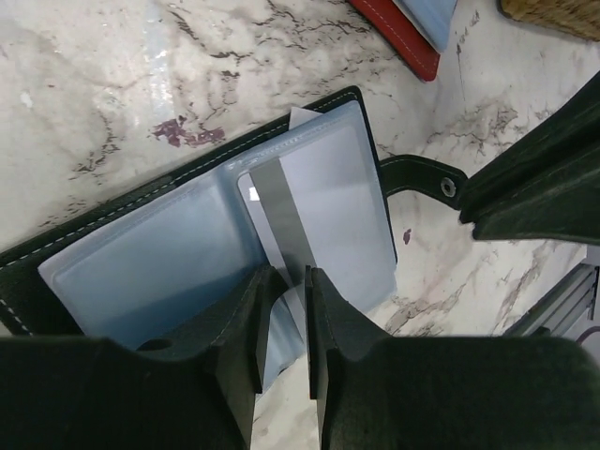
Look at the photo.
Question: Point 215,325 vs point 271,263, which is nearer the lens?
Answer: Point 215,325 is in front.

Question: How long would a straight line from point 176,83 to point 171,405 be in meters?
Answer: About 0.104 m, straight-line.

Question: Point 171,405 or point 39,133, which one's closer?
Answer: That would be point 171,405.

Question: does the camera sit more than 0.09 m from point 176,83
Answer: Yep.

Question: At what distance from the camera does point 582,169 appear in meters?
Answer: Estimated at 0.107 m.

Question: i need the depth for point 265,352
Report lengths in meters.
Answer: Its depth is about 0.145 m.

